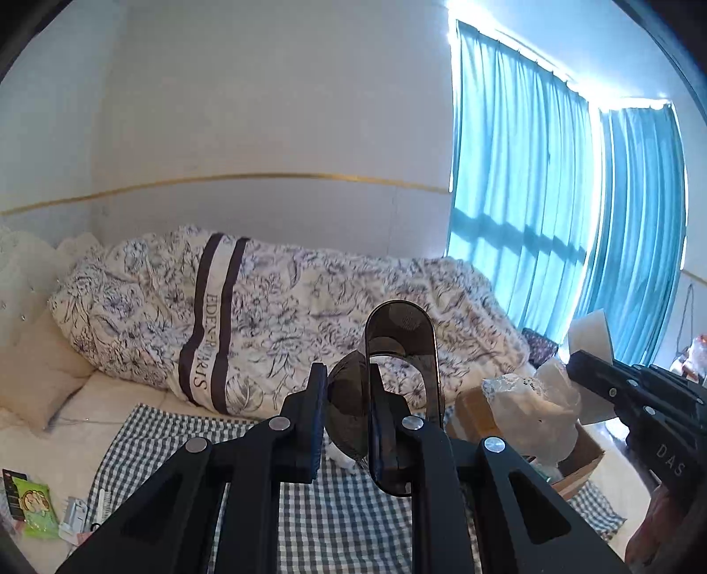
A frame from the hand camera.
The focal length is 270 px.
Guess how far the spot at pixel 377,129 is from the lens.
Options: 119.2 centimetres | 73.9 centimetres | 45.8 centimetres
119.2 centimetres
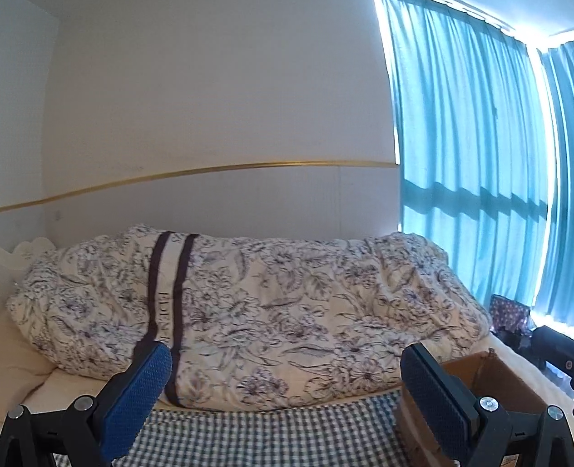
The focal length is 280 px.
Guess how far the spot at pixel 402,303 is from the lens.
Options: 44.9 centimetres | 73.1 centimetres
73.1 centimetres
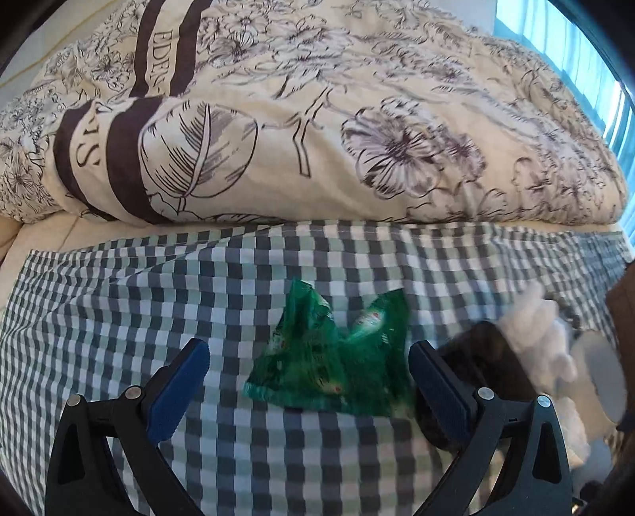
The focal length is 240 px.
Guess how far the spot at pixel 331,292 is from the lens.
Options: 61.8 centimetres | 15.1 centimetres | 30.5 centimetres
15.1 centimetres
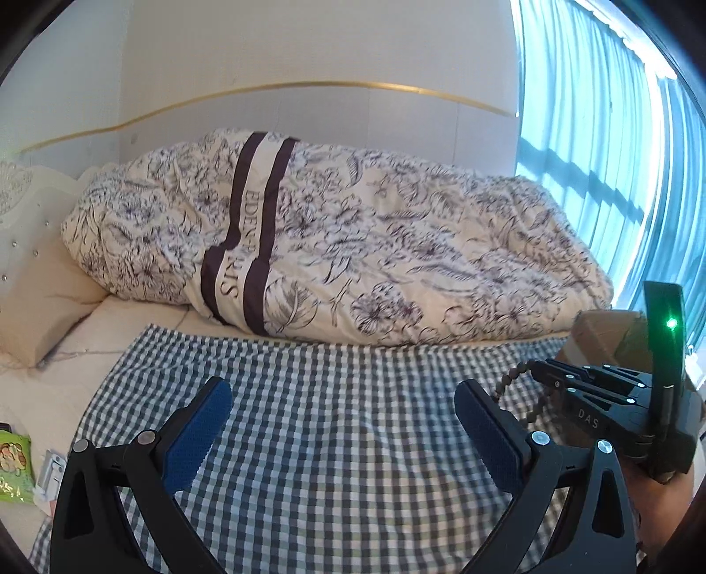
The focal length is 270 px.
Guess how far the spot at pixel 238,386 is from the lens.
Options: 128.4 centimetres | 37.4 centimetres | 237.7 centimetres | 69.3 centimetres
37.4 centimetres
